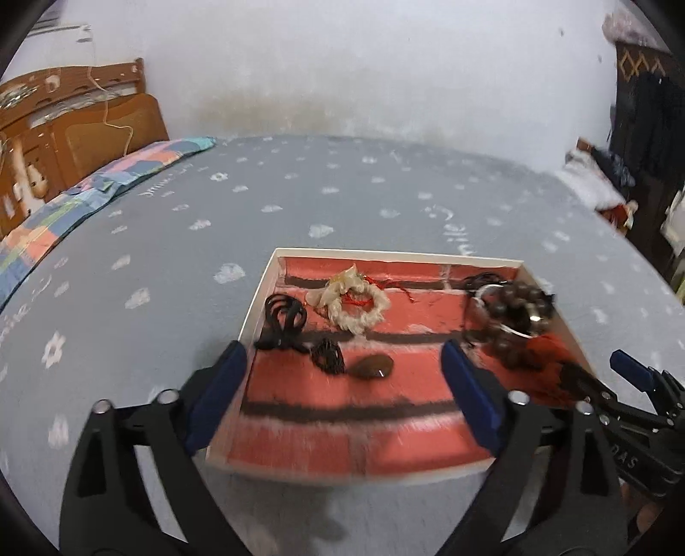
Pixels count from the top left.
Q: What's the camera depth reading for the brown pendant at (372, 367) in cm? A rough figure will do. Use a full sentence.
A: From the lens, the brown pendant at (372, 367) is about 21 cm away.
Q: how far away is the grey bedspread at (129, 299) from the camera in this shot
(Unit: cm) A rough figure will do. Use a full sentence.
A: The grey bedspread at (129, 299) lies at roughly 25 cm from the camera.
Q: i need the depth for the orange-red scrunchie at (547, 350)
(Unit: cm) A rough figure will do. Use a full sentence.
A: The depth of the orange-red scrunchie at (547, 350) is 16 cm.
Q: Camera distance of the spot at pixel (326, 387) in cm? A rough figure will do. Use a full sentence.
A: The photo places the spot at pixel (326, 387) at a depth of 20 cm.
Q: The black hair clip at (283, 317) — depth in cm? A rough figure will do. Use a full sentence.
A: Looking through the camera, the black hair clip at (283, 317) is about 22 cm away.
